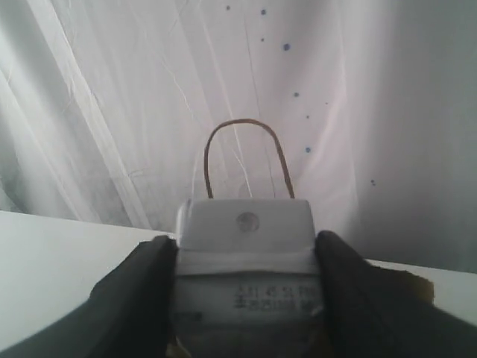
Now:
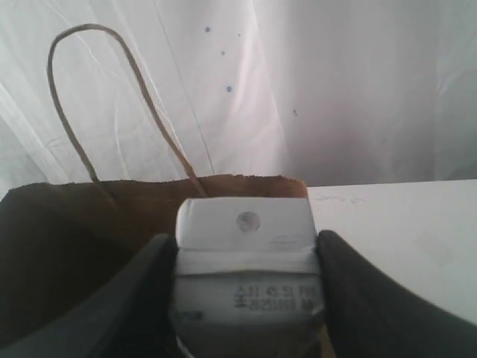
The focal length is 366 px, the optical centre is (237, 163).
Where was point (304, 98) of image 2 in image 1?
[384, 170]
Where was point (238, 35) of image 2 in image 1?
[326, 103]
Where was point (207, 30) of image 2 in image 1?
[296, 95]
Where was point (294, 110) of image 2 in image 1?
[372, 180]
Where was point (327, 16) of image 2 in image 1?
[420, 96]
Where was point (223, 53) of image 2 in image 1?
[307, 117]
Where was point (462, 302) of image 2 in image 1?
out of view
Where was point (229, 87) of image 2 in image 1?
[308, 148]
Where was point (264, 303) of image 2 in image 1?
moved
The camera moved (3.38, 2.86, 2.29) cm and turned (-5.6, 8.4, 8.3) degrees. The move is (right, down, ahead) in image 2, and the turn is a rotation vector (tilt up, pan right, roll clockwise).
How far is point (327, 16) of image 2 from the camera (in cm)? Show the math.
Match in image 1: (420, 96)
Lens distortion: small
Without the rotation = (420, 96) rotated by (5.6, -8.4, -8.3) degrees = (347, 42)
Disparity in y = 42 - 16 = 26 px
Pixels from centre = 42 - 163 = -121 px
Depth = (focal length × move down - pixels from centre × move ahead) / disparity = (366 × 2.86 - (-121) × 2.29) / 26 = (1046.76 - (-277.09)) / 26 = 1323.85 / 26 = 50.9 cm
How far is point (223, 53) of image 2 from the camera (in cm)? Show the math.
Match in image 1: (307, 117)
Lens distortion: small
Without the rotation = (307, 117) rotated by (5.6, -8.4, -8.3) degrees = (243, 75)
Disparity in y = 75 - 53 = 22 px
Pixels from centre = 75 - 163 = -88 px
Depth = (focal length × move down - pixels from centre × move ahead) / disparity = (366 × 2.86 - (-88) × 2.29) / 22 = (1046.76 - (-201.52)) / 22 = 1248.28 / 22 = 56.7 cm
